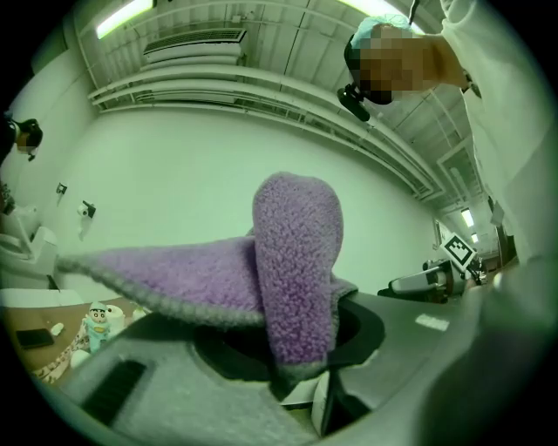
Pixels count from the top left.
the surface at (331,110) to the surface at (290,127) straight line (m): 0.5
sensor-to-surface at (350,147) distance (m): 1.4
the surface at (180,116) distance from viewpoint (m): 1.0
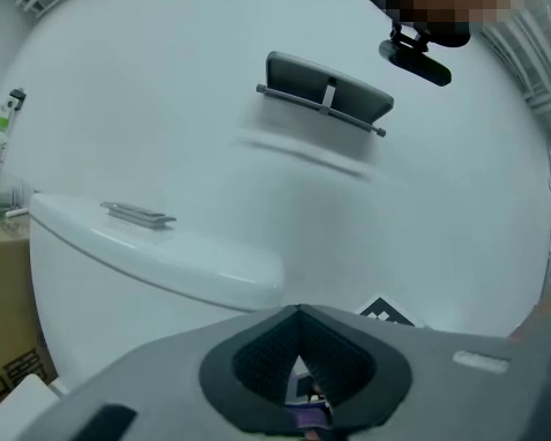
the surface at (175,158) to the surface at (281,101) straight line (m): 0.3
sensor-to-surface at (442,139) distance (m): 0.4
the surface at (281,101) distance from viewpoint (m): 0.4
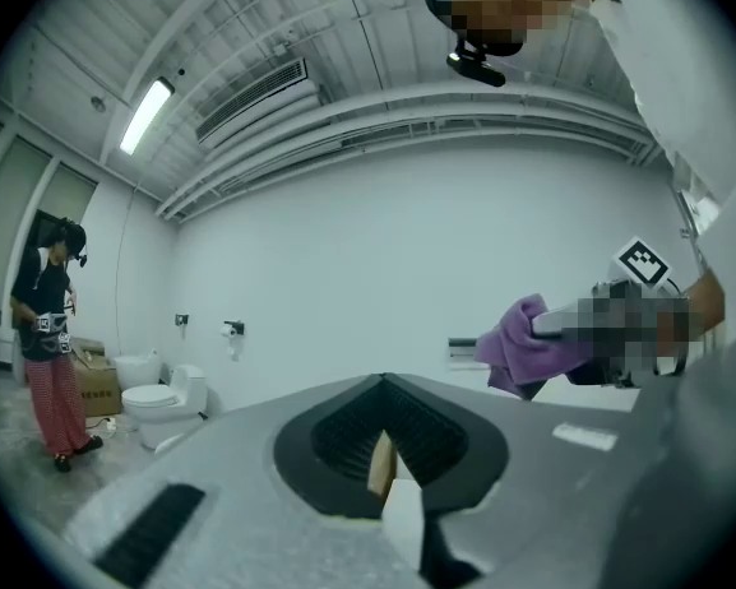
the surface at (250,319) to the surface at (473,126) straight line (m): 2.3
sensor-to-surface at (371,272) distance (m): 1.2
the surface at (402,152) distance from viewpoint (m): 1.3
